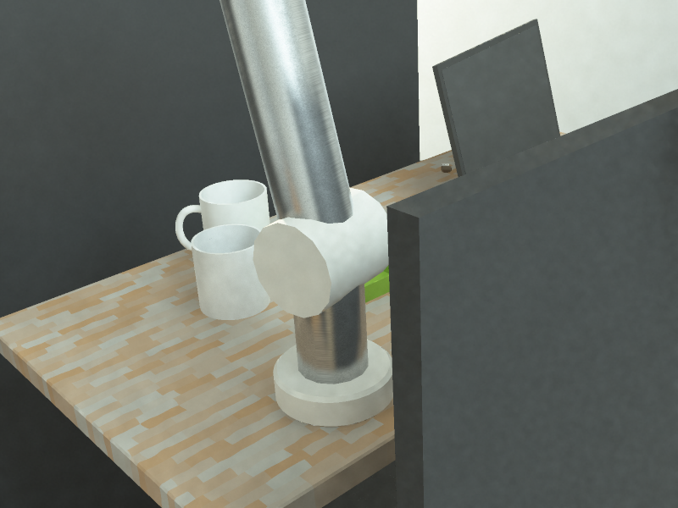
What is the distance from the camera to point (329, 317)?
0.797m

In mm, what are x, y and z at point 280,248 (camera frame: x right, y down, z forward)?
(-53, -5, 769)

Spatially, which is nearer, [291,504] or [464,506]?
[464,506]

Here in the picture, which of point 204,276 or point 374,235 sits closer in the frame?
point 374,235

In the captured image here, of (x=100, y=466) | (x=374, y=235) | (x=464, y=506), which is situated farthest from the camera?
(x=100, y=466)

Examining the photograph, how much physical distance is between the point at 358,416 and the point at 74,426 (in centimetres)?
87.0

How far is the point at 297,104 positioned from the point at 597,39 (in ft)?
11.828

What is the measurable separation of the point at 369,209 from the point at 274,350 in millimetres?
241

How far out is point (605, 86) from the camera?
4105 mm

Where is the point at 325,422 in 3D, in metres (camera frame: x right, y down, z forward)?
(-0.013, 0.160, 0.818)

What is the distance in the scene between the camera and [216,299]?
1.015m

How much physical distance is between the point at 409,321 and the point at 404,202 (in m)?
0.056

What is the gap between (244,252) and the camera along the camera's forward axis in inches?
39.13

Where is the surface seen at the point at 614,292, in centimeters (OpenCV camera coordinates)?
(16.3, 2.3, 50.8)

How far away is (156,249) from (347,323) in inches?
31.58

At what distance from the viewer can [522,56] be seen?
1.397 meters

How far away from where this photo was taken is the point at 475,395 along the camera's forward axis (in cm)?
44.1

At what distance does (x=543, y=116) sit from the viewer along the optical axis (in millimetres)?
1453

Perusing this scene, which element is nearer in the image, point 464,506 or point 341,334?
point 464,506

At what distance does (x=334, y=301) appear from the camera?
0.775 m

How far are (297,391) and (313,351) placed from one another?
0.041 meters

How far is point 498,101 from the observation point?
1326mm

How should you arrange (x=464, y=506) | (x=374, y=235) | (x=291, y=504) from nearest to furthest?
(x=464, y=506), (x=291, y=504), (x=374, y=235)
